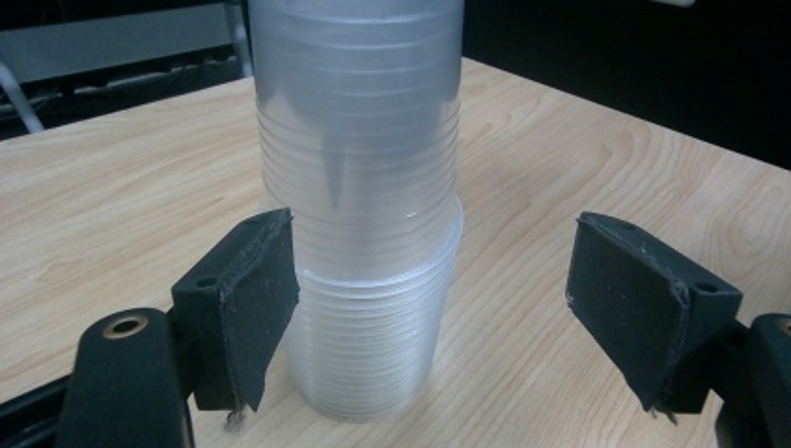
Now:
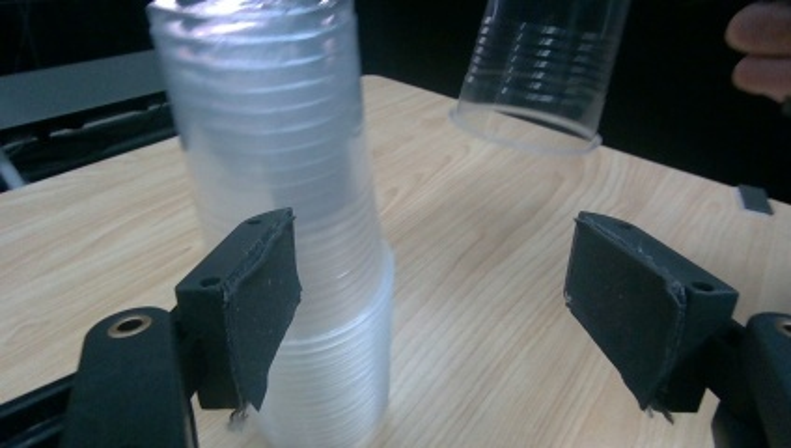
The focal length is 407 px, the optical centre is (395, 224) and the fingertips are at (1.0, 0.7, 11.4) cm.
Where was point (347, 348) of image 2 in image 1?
[402, 301]
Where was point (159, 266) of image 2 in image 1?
[191, 214]
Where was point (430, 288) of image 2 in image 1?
[473, 254]
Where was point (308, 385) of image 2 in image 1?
[354, 335]
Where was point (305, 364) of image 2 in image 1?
[354, 311]
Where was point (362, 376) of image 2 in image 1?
[412, 336]
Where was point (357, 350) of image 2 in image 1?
[411, 305]
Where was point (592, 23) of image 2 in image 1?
out of view
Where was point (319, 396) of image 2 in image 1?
[364, 350]
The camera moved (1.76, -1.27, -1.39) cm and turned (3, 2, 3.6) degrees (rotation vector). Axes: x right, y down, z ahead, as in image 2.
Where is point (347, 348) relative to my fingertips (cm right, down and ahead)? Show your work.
Same point in image 1: (402, 301)
Lens distortion: small
Corrected for the turn = (402, 301) rotated by (-3, -2, -3.6) degrees = (393, 323)
Shift in x = 393 - 347 = 46 px
Pixels from centre = 393 - 395 = -2 px
Depth = (focal length * move right - pixels from centre * move ahead) / shift = (407 * 1.76 - (-2) * (-1.39)) / 46 = (716.32 - 2.78) / 46 = 713.54 / 46 = 15.5 cm
Right of the camera = (x - centre x) * depth / focal length = (347 - 395) * 15.5 / 407 = -1.8 cm
Down from the camera = (y - centre y) * depth / focal length = (348 - 224) * 15.5 / 407 = 4.7 cm
Offset = (right, down, depth) - fingertips = (-1.8, 4.7, 15.5) - (1.0, 0.7, 11.4) = (-2.8, 4.0, 4.1) cm
Would the fingertips close on that exact spot? no
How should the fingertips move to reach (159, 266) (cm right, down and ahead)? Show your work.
Same point in image 1: (191, 214)
Lens distortion: small
Corrected for the turn = (191, 214) rotated by (-3, -2, -3.6) degrees = (173, 249)
Shift in y = 249 - 266 = -17 px
Pixels from centre = 249 - 224 = 25 px
Depth = (focal length * move down - pixels from centre * move ahead) / shift = (407 * (-1.27) - 25 * (-1.39)) / (-17) = (-516.89 - (-34.75)) / (-17) = -482.14 / (-17) = 28.4 cm
Right of the camera = (x - centre x) * depth / focal length = (159 - 395) * 28.4 / 407 = -16.5 cm
Down from the camera = (y - centre y) * depth / focal length = (266 - 224) * 28.4 / 407 = 2.9 cm
Offset = (right, down, depth) - fingertips = (-16.5, 2.9, 28.4) - (1.0, 0.7, 11.4) = (-17.5, 2.2, 17.0) cm
Would the fingertips close on that exact spot? no
